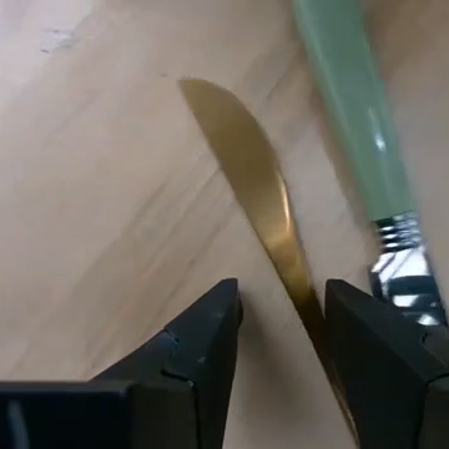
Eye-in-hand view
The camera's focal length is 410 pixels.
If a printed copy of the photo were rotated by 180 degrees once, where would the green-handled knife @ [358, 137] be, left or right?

left

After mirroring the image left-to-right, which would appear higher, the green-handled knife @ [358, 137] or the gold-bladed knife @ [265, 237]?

the green-handled knife

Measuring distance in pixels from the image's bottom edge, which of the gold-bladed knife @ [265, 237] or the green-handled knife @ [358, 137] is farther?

the green-handled knife

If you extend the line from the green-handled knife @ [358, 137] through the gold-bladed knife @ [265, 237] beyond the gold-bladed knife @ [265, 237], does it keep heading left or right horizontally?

left

